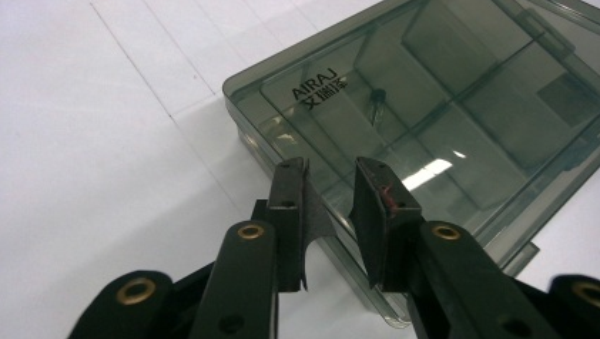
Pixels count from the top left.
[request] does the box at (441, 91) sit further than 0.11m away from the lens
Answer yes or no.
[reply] yes
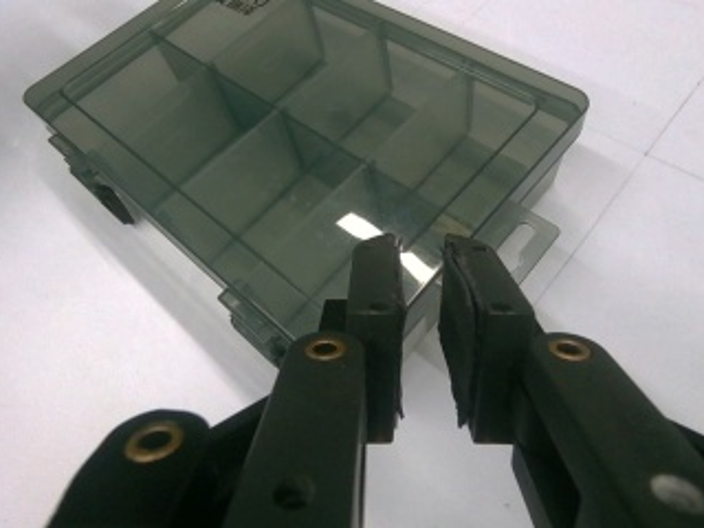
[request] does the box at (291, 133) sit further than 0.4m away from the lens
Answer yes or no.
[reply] no
